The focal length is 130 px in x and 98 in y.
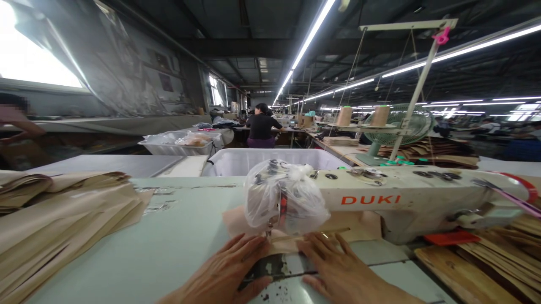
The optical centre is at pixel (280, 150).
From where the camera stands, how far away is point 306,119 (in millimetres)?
2746

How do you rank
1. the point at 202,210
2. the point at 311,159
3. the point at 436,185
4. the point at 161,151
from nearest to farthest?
1. the point at 436,185
2. the point at 202,210
3. the point at 311,159
4. the point at 161,151

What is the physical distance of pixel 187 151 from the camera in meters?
1.368

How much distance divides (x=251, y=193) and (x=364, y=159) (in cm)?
100.7

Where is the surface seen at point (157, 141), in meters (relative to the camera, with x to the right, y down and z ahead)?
(-1.313, -0.133, 1.395)

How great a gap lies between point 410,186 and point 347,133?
4.725ft

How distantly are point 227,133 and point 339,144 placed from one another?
5.027ft

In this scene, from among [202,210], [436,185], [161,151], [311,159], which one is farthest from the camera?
[161,151]

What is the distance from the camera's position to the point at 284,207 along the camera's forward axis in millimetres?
166

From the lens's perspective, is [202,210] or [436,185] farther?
[202,210]

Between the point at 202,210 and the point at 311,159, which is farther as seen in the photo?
the point at 311,159

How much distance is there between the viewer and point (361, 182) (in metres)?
0.225

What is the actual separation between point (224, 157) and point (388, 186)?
1.161 m

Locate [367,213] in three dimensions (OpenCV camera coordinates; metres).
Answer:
(0.225, 0.215, 0.336)

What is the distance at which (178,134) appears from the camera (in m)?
1.754

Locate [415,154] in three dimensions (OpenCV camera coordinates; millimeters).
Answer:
(869, 27, 834)

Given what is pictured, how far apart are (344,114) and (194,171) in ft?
2.621

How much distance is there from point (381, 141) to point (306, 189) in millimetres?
1048

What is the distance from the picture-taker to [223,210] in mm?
387

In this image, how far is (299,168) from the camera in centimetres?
21.4

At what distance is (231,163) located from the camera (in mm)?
1191

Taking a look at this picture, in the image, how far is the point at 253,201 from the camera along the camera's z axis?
0.660 feet
